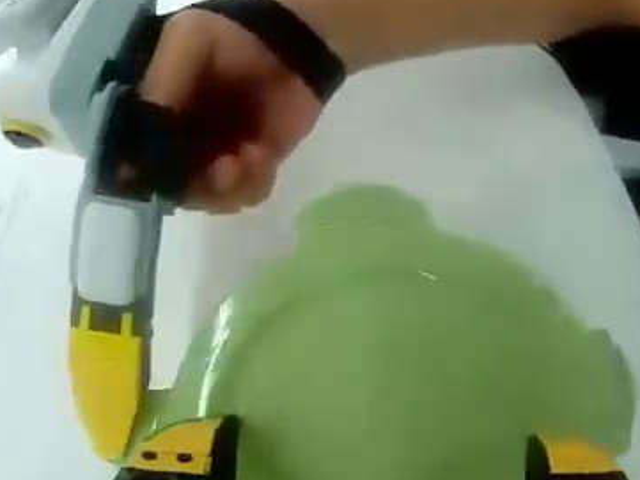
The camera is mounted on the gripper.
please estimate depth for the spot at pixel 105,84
4.0 in
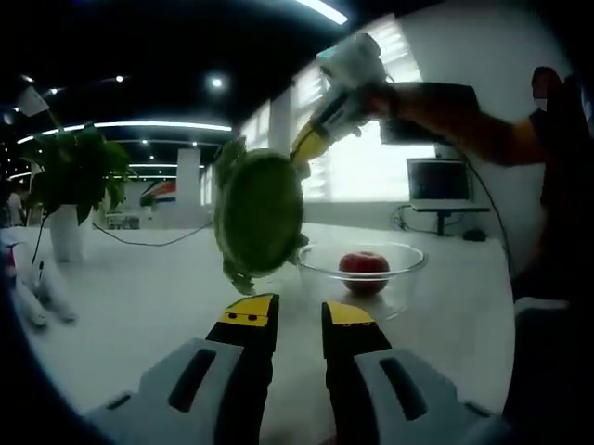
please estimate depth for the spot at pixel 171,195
183.4 in
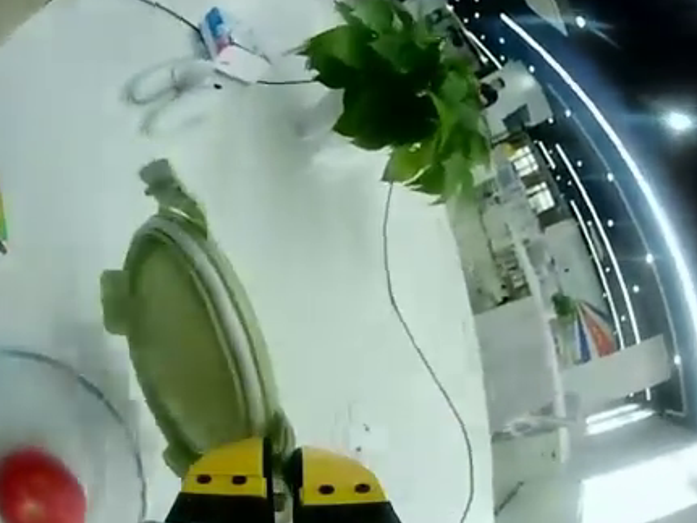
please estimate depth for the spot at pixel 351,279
21.1 in
